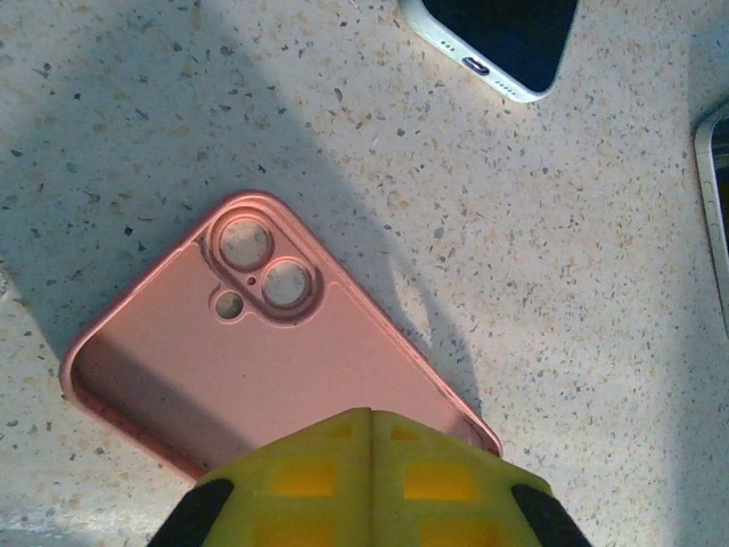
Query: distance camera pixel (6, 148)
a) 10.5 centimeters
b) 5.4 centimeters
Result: a
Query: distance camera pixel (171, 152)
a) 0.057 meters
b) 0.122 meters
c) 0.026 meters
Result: b
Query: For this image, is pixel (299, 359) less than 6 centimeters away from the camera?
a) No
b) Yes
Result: a
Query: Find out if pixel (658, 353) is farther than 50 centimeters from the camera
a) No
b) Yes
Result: a
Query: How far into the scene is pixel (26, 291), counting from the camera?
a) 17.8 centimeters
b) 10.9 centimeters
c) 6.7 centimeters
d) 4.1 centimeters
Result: b
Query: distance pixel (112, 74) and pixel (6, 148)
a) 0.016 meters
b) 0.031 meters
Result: b
